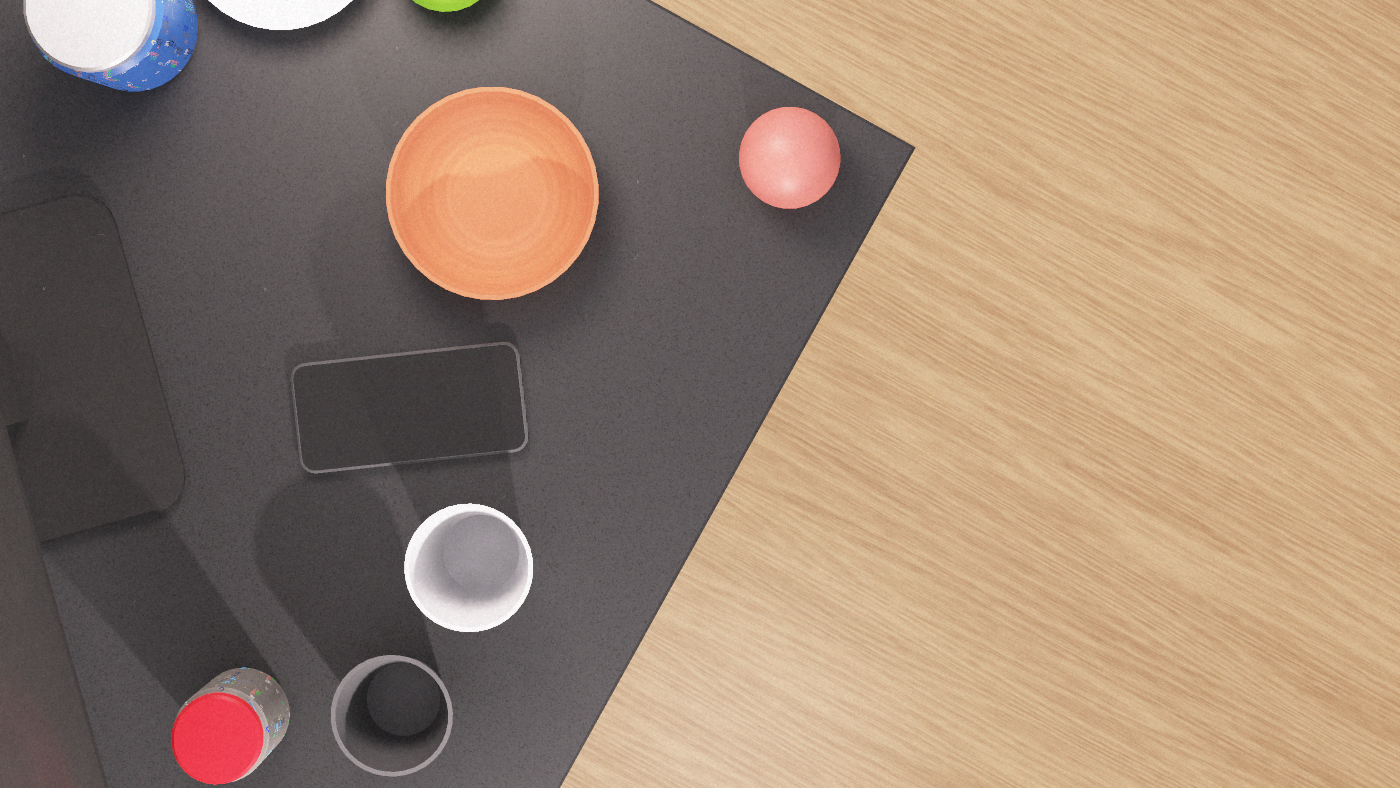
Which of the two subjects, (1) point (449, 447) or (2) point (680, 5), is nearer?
(1) point (449, 447)

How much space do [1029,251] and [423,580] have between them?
3.805 feet

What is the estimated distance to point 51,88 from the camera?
1887mm

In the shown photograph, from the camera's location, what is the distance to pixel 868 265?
283.8 cm

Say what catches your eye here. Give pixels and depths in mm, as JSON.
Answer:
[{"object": "cup", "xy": [391, 715], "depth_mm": 1900}]

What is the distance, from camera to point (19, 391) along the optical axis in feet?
6.18

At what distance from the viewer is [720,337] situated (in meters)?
1.89

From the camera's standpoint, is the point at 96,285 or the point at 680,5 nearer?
the point at 96,285

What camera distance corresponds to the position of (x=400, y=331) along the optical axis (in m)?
1.89

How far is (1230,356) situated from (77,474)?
4.420 ft

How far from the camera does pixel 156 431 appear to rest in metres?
1.89

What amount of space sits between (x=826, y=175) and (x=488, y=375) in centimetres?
26.3

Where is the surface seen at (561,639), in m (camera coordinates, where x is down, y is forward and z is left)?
(0.165, 1.902, 0.093)

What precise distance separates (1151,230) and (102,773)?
1395 millimetres

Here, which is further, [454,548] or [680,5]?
[680,5]

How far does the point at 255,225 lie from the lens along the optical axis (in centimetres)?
189.1

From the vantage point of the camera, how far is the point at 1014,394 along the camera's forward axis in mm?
2843

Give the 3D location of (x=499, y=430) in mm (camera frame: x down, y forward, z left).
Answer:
(24, 1888, 134)
